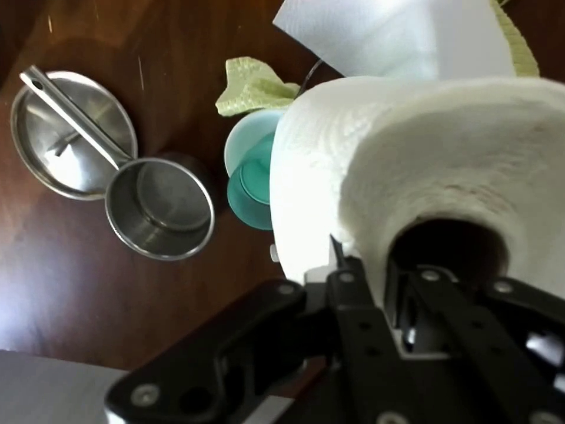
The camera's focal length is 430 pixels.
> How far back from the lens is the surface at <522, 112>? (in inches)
5.7
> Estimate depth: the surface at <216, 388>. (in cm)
8.7
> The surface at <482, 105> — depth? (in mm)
146
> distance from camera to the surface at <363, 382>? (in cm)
7.7
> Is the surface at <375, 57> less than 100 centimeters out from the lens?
Yes.
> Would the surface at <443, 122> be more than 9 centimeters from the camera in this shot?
Yes.
